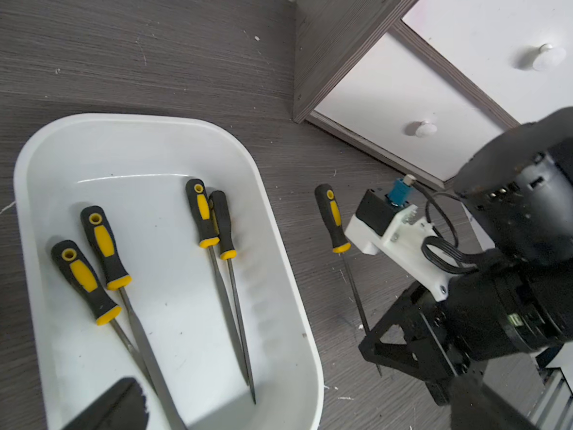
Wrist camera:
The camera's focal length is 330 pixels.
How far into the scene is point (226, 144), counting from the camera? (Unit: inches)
11.0 inches
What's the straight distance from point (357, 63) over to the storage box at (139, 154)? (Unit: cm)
25.4 centimeters
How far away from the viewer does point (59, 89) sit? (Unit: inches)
11.0 inches
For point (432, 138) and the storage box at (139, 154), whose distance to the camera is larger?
point (432, 138)
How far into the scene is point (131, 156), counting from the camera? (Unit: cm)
26.5 centimeters
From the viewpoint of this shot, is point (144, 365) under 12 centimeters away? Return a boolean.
false
